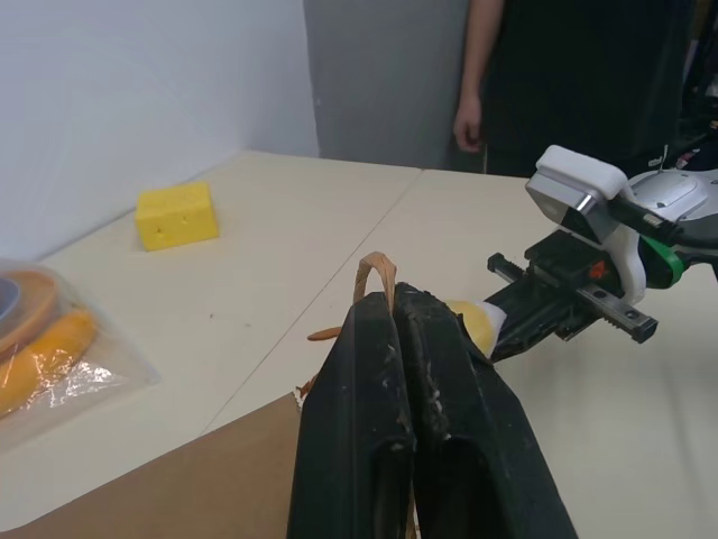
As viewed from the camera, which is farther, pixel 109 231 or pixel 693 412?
pixel 109 231

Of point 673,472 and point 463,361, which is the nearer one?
point 463,361

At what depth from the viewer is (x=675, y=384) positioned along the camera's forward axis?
1.175 ft

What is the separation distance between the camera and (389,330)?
0.073m

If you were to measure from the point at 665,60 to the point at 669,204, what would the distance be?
0.830 m

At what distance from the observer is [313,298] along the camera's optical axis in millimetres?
494

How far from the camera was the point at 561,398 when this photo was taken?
0.352 metres

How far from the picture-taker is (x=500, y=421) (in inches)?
2.39

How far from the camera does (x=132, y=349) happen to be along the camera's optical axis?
435mm

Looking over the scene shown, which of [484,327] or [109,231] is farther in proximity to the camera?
[109,231]

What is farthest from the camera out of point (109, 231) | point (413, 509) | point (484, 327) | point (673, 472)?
point (109, 231)

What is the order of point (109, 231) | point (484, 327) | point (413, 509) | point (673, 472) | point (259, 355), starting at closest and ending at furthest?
point (413, 509)
point (484, 327)
point (673, 472)
point (259, 355)
point (109, 231)

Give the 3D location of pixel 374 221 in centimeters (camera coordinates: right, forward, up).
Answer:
(1.9, 63.9, 7.0)

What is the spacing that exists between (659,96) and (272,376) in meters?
0.934

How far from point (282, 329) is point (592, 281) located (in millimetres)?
297

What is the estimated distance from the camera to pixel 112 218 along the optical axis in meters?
0.698

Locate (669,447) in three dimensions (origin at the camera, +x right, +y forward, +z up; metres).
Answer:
(0.222, 0.315, -0.128)

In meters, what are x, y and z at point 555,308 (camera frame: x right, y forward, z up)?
(0.115, 0.260, -0.022)

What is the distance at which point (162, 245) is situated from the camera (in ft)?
1.983

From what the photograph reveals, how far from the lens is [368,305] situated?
8.1 cm

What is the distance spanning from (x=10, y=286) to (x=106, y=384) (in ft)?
0.524

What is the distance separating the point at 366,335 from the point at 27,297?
48.8 cm

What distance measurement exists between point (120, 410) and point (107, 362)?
62 millimetres
